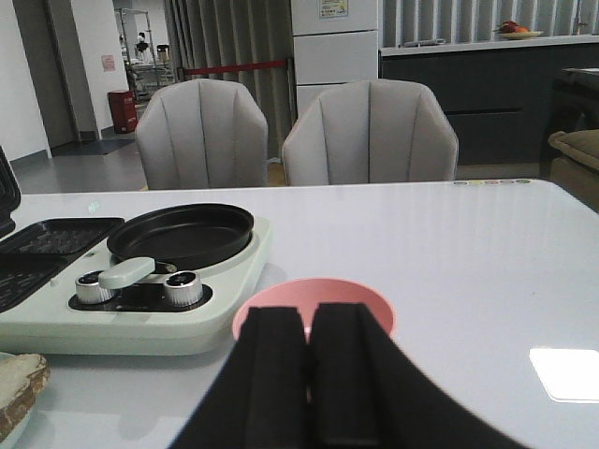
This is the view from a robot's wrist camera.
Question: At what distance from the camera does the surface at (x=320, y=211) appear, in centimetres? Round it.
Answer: ~78 centimetres

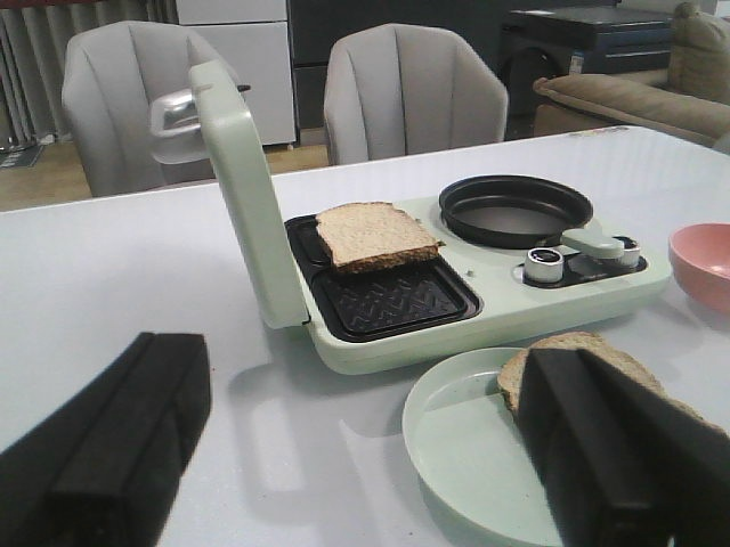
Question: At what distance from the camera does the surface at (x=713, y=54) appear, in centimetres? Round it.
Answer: ~168 centimetres

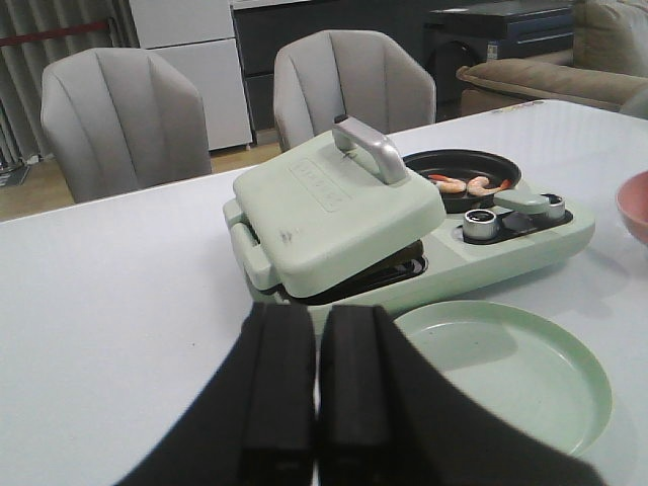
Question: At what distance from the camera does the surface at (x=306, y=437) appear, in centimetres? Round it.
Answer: ~8 centimetres

